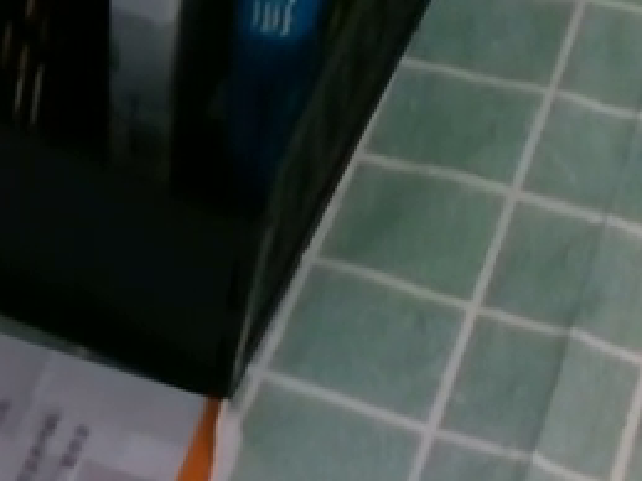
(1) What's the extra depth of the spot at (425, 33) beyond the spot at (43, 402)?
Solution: about 90mm
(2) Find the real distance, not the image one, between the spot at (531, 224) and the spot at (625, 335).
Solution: about 41mm
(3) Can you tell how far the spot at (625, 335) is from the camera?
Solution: about 416mm
